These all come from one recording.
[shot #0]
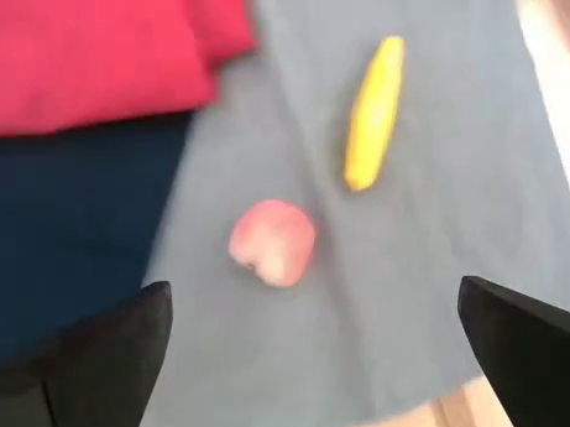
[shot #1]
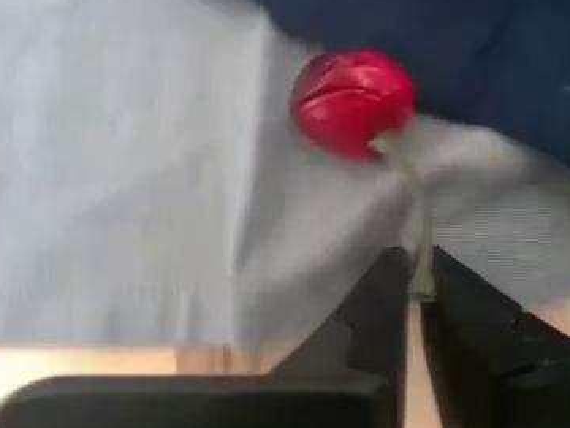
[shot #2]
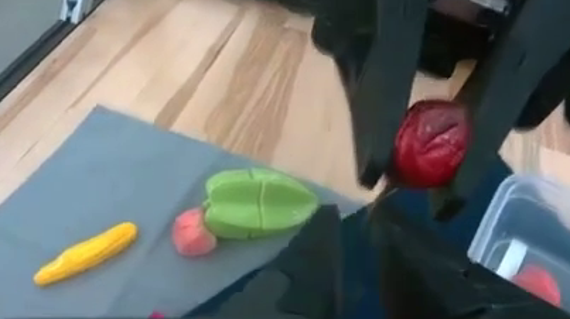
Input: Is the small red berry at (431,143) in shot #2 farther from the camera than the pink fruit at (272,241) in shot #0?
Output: No
